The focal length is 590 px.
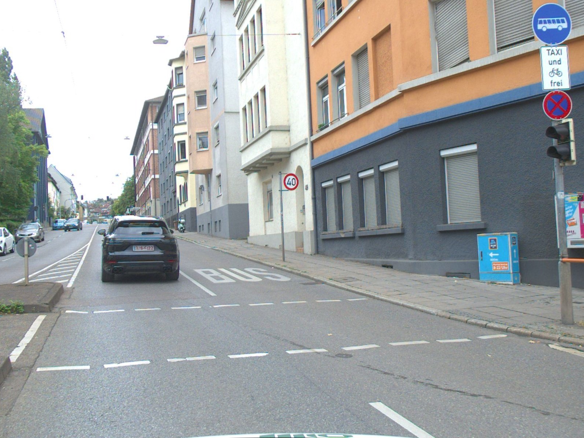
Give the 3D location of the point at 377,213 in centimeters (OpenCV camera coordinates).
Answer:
(260, -15, 1799)

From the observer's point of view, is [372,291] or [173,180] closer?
[372,291]

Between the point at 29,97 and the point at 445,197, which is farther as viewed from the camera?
the point at 29,97

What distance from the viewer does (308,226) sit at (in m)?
23.0

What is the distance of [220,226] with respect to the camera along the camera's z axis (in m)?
39.8

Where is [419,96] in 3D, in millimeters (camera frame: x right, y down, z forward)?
(3239, -2975, 15108)

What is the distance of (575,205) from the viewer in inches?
461

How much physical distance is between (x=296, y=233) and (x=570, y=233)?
530 inches

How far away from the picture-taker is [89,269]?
1964cm

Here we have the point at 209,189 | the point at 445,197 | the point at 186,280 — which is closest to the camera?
the point at 445,197

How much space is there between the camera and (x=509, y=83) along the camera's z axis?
43.3 ft

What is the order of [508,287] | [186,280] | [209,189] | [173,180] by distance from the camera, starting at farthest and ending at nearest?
[173,180] > [209,189] > [186,280] > [508,287]

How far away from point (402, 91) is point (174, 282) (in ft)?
24.9

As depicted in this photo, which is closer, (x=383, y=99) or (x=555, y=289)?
(x=555, y=289)

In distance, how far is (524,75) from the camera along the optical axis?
500 inches

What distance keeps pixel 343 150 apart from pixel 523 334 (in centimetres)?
1179

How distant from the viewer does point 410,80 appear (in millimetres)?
15276

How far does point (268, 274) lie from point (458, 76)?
295 inches

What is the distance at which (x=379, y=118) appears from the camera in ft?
56.6

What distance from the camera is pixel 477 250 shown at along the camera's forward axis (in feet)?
45.7

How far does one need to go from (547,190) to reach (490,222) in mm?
1504

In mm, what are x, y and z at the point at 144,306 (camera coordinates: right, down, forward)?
(-2725, 1552, 10852)

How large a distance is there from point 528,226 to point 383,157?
16.6 ft
